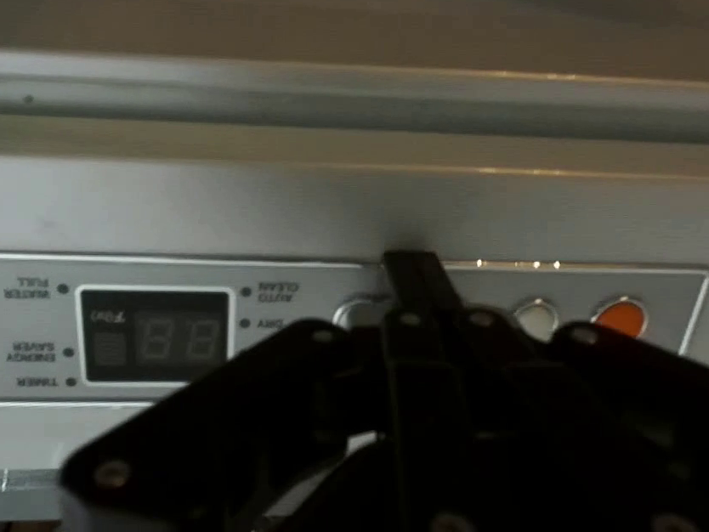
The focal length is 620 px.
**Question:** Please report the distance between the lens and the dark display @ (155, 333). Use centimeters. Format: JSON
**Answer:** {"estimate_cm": 17.4}

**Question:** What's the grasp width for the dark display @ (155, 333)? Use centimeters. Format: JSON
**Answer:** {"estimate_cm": 4.0}

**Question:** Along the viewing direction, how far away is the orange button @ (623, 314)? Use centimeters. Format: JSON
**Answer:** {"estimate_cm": 18.3}

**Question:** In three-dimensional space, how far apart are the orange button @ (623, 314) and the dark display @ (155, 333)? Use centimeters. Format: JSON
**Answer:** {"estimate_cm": 13.6}

